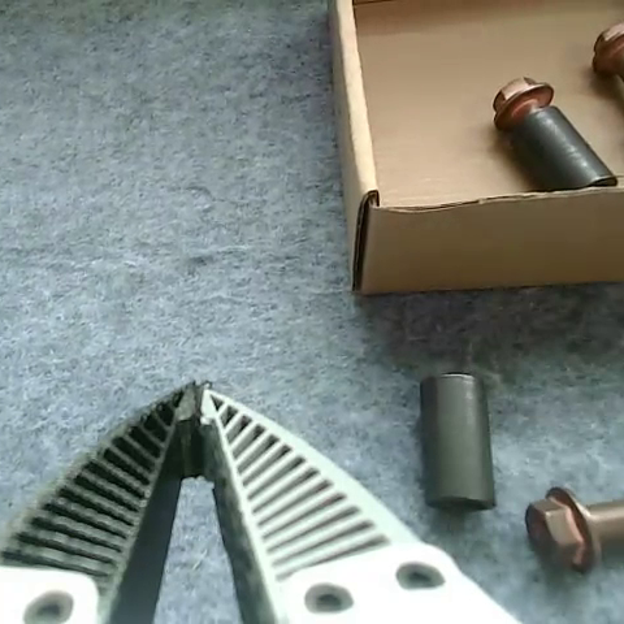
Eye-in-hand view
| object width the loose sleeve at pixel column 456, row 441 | 2 cm |
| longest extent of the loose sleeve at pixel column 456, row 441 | 4 cm |
